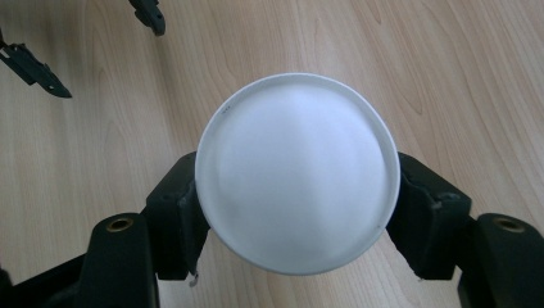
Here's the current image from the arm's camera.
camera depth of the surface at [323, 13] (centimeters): 27.9
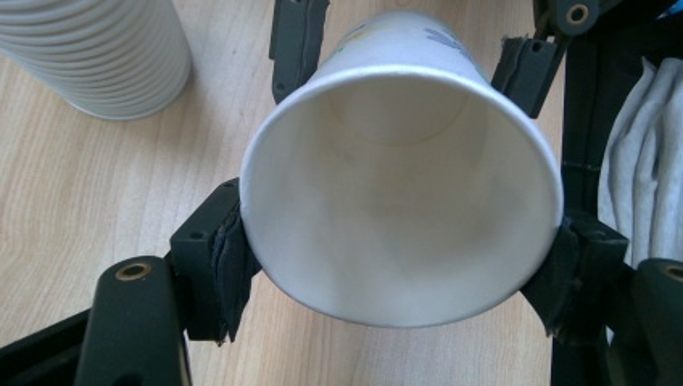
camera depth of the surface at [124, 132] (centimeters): 18.7
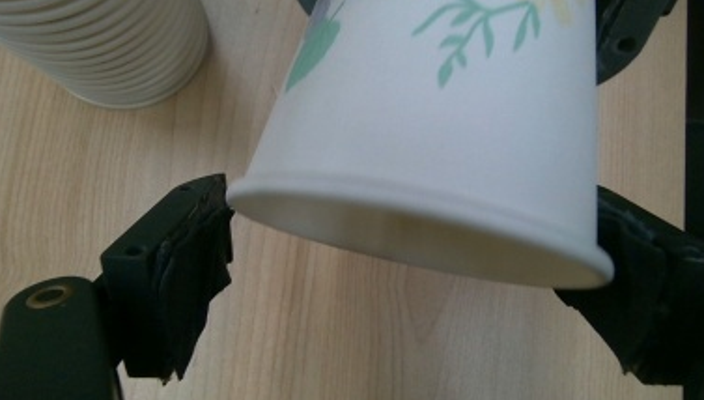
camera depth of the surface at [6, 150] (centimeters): 16.7
